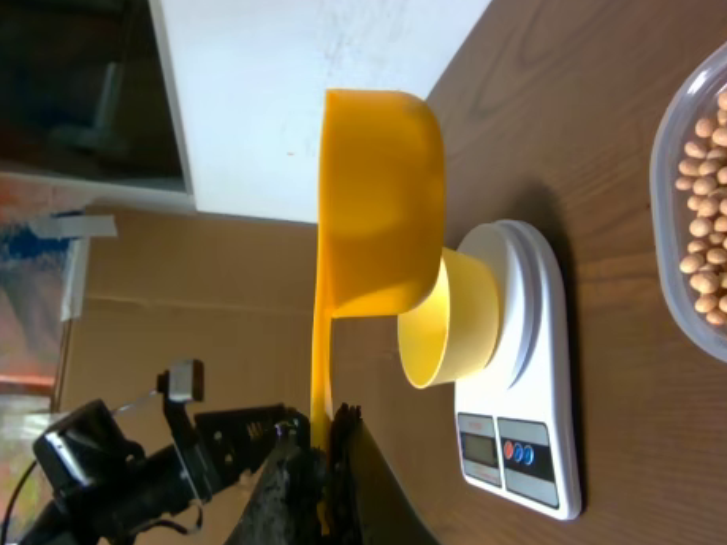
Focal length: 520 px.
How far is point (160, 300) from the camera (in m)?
1.158
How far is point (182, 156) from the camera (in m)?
0.973
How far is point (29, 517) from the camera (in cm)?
105.4
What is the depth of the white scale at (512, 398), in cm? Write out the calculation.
Physical span ≈ 21.0 cm
Edges: (498, 222), (521, 503)
Span in the image = √((521 − 498)² + (503 − 222)²) = 282 px
Depth = focal length × physical span / span in the image = 520 × 21.0 / 282 = 38.7 cm
